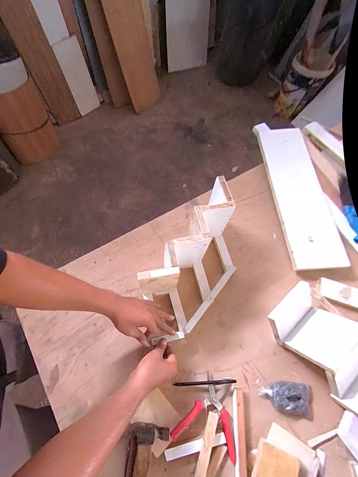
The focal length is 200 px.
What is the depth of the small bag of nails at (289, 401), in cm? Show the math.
Opposite edges: (258, 393), (311, 402)
Actual size ≈ 13.1 cm
Apparent size = √((311 - 258)² + (402 - 393)²) = 54 px
Distance = focal length · actual size / apparent size = 200 · 13.1 / 54 = 48.5 cm
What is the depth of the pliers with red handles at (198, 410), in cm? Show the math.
Opposite edges: (233, 379), (233, 464)
Actual size ≈ 20.5 cm
Apparent size = 464 - 379 = 85 px
Distance = focal length · actual size / apparent size = 200 · 20.5 / 85 = 48.2 cm
